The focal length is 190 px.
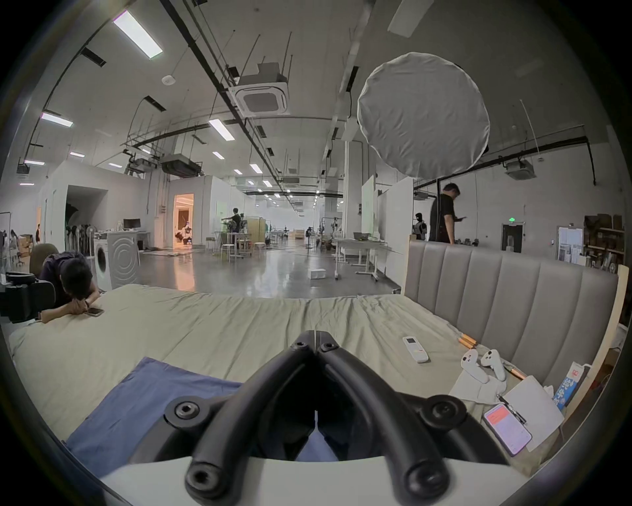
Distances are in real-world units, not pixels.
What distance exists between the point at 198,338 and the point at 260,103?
380.1 centimetres

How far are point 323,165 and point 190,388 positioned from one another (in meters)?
8.160

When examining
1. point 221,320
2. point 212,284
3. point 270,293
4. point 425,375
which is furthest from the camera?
point 212,284

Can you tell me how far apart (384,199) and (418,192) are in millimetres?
6242

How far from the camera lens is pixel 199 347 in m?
0.487

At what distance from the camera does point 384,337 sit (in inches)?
24.64

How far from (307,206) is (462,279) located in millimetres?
7104

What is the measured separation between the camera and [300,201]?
733.8 centimetres

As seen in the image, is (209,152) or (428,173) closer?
(428,173)

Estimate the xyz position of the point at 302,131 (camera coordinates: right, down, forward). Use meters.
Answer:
(-0.538, -4.591, 6.094)

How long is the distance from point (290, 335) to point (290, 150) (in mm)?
7985

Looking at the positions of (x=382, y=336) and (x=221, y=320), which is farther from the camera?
(x=221, y=320)

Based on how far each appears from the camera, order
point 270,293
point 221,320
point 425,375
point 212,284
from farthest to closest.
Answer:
point 212,284 > point 270,293 > point 221,320 > point 425,375

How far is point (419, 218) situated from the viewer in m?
4.790

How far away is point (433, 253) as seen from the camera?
826 millimetres

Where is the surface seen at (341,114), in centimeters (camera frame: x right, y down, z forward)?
(75.3, -413.6, 455.3)

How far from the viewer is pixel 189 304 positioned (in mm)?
790

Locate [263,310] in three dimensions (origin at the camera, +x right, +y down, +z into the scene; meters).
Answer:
(-0.253, 0.274, 0.842)

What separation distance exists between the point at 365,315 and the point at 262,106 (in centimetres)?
386.1

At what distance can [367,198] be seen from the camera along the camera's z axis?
13.994ft

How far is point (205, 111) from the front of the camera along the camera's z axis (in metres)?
3.662

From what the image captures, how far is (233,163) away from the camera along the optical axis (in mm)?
6898

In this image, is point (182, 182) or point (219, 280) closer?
point (219, 280)
